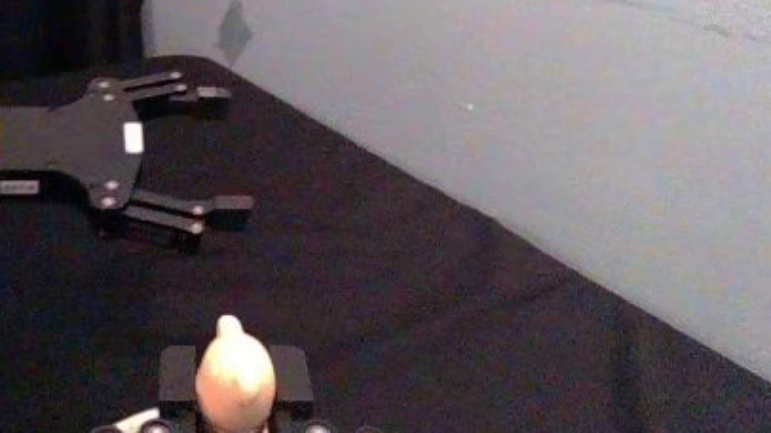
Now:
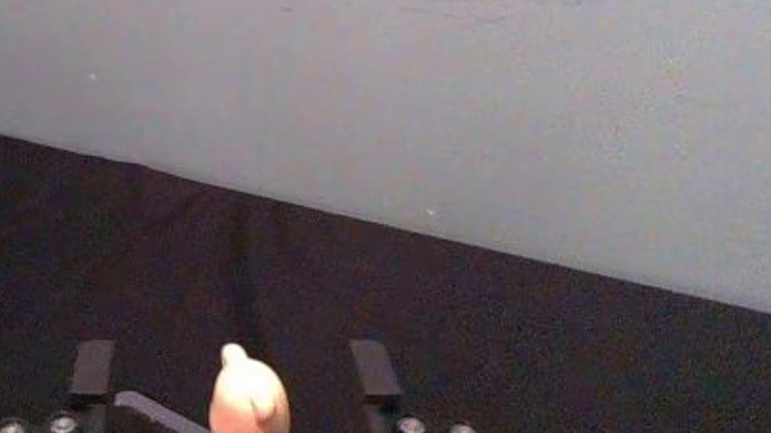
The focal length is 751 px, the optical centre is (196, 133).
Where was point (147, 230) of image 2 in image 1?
[502, 303]
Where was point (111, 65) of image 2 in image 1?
[500, 103]
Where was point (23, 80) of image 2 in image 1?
[379, 83]
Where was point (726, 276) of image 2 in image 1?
out of view
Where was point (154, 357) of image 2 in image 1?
out of view
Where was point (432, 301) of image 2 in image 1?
out of view
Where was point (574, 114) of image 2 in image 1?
out of view
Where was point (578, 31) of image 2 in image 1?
out of view
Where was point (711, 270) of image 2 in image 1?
out of view
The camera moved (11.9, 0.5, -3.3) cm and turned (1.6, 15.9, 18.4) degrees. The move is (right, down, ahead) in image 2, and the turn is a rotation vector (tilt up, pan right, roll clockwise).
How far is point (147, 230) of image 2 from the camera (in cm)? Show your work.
Match in image 1: (502, 303)
Lens distortion: small
With the camera's turn undone = (502, 303) rotated by (-1.6, -15.9, -18.4) degrees = (320, 245)
Shift in x = 320 - 147 = 173 px
Pixels from centre = 320 - 196 = 124 px
Depth = (focal length * move right - pixels from centre * move ahead) / shift = (751 * 11.9 - 124 * (-3.3)) / 173 = (8936.9 - (-409.2)) / 173 = 9346.1 / 173 = 54.0 cm
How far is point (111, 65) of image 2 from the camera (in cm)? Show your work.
Match in image 1: (500, 103)
Lens distortion: small
With the camera's turn undone = (500, 103) rotated by (-1.6, -15.9, -18.4) degrees = (260, 69)
Shift in x = 260 - 111 = 149 px
Pixels from centre = 260 - 196 = 64 px
Depth = (focal length * move right - pixels from centre * move ahead) / shift = (751 * 11.9 - 64 * (-3.3)) / 149 = (8936.9 - (-211.2)) / 149 = 9148.1 / 149 = 61.4 cm
